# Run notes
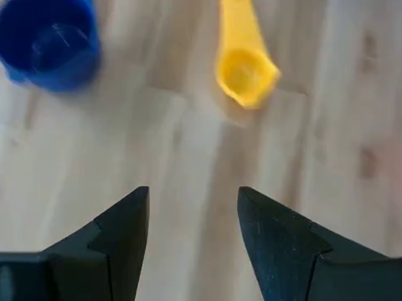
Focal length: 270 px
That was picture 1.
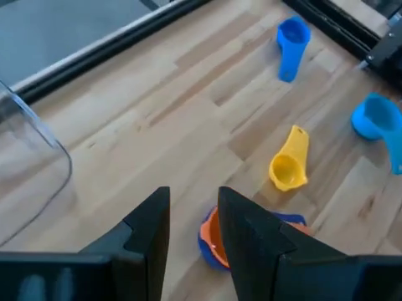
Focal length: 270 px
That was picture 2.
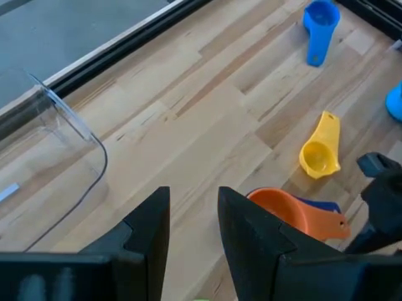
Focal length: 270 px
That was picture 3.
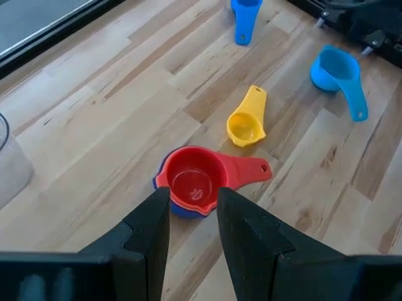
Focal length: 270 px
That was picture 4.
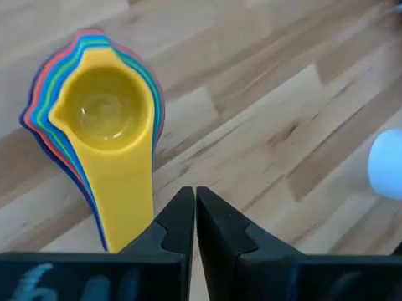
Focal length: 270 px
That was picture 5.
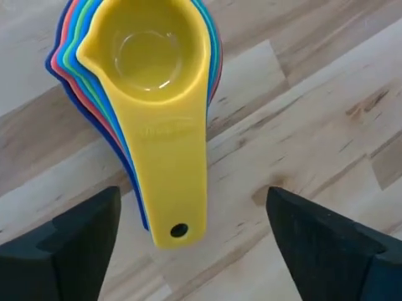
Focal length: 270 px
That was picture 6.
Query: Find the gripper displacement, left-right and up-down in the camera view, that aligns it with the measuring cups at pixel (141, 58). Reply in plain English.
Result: To point right at the measuring cups at pixel (141, 58), I need to shift 0.025 m left and 0.053 m up.
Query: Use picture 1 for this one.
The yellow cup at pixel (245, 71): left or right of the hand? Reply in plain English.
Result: To reach the yellow cup at pixel (245, 71), the hand has to go right.
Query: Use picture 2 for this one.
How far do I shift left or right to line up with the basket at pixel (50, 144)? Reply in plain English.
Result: Taken left-right from the claw, the basket at pixel (50, 144) is located 0.181 m left.
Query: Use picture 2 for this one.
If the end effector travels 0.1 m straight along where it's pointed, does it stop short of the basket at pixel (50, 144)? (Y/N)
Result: Y
